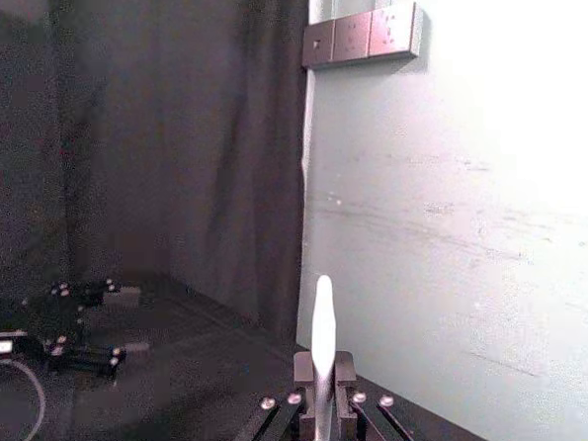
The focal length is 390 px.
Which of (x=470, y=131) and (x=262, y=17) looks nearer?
(x=470, y=131)

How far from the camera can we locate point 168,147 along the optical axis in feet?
2.698

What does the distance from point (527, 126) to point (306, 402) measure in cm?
64.7

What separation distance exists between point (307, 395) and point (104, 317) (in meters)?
0.585

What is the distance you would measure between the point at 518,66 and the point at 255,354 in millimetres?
605

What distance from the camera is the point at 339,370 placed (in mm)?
145

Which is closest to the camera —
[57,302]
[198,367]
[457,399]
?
[57,302]

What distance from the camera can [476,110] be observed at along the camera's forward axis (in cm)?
66.9

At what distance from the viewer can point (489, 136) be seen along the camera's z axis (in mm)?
658

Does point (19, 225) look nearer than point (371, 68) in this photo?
Yes

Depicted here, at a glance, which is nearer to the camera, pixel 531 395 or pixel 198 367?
pixel 198 367

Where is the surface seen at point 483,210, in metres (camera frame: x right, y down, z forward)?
(0.331, -0.018, 0.675)

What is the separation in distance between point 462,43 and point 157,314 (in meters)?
0.702

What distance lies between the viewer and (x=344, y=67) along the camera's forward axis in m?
0.849

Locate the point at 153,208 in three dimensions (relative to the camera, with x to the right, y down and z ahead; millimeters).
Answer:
(-303, -27, 842)

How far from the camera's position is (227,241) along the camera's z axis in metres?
0.926

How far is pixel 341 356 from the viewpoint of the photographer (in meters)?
0.150

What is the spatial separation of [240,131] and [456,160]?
46.1 centimetres

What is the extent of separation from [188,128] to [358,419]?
78.8 centimetres

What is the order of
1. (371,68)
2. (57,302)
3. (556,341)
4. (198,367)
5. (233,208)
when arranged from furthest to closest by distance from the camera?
(233,208) → (371,68) → (556,341) → (198,367) → (57,302)

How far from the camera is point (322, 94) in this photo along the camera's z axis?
2.944 feet

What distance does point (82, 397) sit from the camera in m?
0.420

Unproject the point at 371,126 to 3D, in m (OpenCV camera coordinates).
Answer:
(0.162, -0.199, 0.816)
